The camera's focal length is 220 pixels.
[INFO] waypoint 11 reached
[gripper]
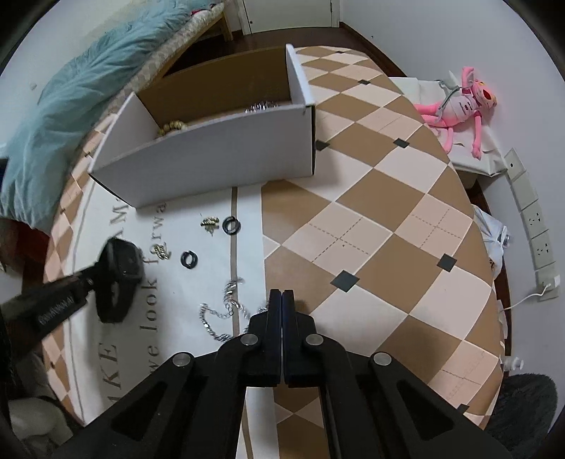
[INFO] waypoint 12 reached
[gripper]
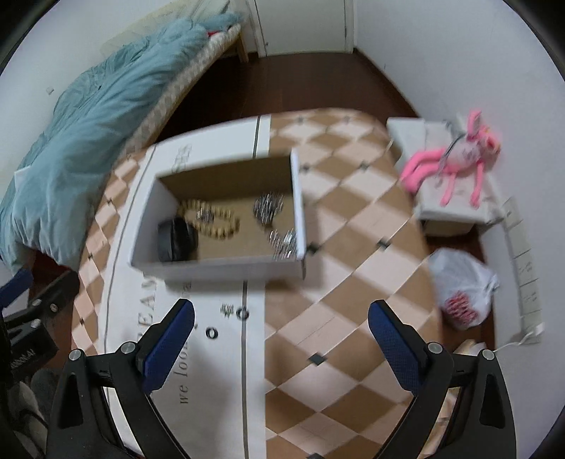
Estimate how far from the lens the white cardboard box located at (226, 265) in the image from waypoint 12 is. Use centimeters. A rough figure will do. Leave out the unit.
18
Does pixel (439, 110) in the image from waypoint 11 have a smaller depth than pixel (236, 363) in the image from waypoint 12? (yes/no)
No
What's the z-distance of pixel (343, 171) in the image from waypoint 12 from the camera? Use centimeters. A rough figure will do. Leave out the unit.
28
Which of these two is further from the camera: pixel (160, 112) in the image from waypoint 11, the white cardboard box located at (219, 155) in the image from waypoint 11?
pixel (160, 112) in the image from waypoint 11
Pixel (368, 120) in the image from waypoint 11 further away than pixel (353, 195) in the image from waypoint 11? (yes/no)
Yes
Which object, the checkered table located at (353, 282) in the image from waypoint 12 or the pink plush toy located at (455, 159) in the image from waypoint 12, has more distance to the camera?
pink plush toy
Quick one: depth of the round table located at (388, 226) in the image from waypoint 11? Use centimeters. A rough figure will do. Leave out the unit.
15
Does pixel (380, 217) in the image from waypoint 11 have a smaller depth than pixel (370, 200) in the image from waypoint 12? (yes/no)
Yes
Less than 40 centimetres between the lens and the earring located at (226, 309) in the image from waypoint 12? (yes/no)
Yes
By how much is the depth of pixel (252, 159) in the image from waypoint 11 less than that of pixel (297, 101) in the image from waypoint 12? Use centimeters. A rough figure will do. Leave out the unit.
97
